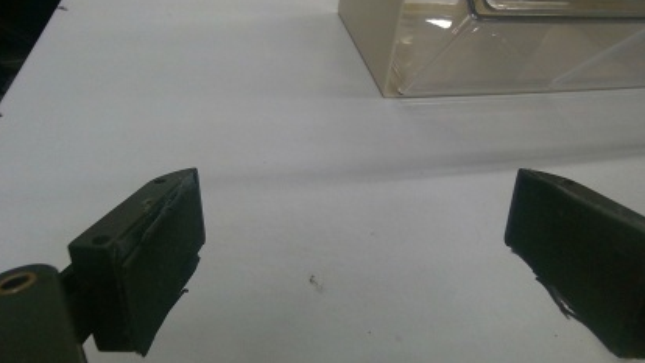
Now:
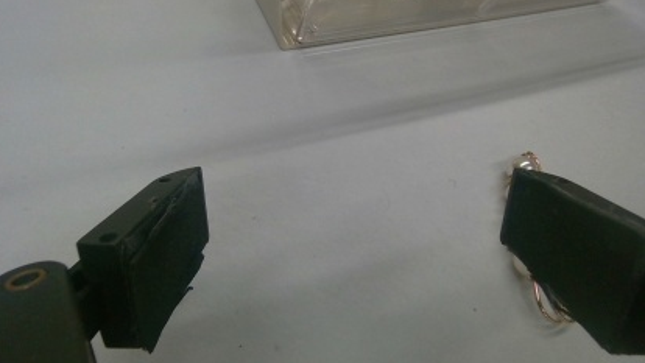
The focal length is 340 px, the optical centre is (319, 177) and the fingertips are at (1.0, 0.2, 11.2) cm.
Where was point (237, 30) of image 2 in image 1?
[346, 76]
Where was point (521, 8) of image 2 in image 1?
[588, 85]
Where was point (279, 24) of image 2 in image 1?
[387, 76]
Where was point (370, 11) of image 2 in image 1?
[463, 74]
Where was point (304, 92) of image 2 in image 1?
[404, 136]
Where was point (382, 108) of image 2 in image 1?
[468, 157]
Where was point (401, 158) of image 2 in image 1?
[486, 201]
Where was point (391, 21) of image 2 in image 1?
[478, 83]
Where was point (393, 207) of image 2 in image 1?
[481, 242]
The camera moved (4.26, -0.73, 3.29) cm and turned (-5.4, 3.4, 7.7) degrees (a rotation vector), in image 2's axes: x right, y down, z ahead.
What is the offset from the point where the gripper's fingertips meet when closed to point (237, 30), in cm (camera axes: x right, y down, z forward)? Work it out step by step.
Match in image 1: (346, 76)
Lens distortion: small
Corrected for the turn = (346, 76) rotated by (5.4, -3.4, -7.7) degrees = (310, 39)
Shift in x = 310 - 237 = 73 px
Pixels from centre = 310 - 319 = -9 px
Depth = (focal length * move right - pixels from centre * move ahead) / shift = (340 * 4.26 - (-9) * 3.29) / 73 = (1448.4 - (-29.61)) / 73 = 1478.01 / 73 = 20.2 cm
Right of the camera = (x - centre x) * depth / focal length = (237 - 319) * 20.2 / 340 = -4.9 cm
Down from the camera = (y - centre y) * depth / focal length = (30 - 177) * 20.2 / 340 = -8.7 cm
From the fingertips = (right, down, depth) - fingertips = (-4.9, -8.7, 20.2) - (1.0, 0.2, 11.2) = (-5.9, -8.9, 9.0) cm
Between the fingers? no
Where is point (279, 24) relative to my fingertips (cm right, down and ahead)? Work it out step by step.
Match in image 1: (387, 76)
Lens distortion: small
Corrected for the turn = (387, 76) rotated by (5.4, -3.4, -7.7) degrees = (352, 34)
Shift in x = 352 - 279 = 73 px
Pixels from centre = 352 - 319 = 33 px
Depth = (focal length * move right - pixels from centre * move ahead) / shift = (340 * 4.26 - 33 * 3.29) / 73 = (1448.4 - 108.57) / 73 = 1339.83 / 73 = 18.4 cm
Right of the camera = (x - centre x) * depth / focal length = (279 - 319) * 18.4 / 340 = -2.2 cm
Down from the camera = (y - centre y) * depth / focal length = (24 - 177) * 18.4 / 340 = -8.3 cm
From the fingertips = (right, down, depth) - fingertips = (-2.2, -8.3, 18.4) - (1.0, 0.2, 11.2) = (-3.2, -8.5, 7.2) cm
Between the fingers? no
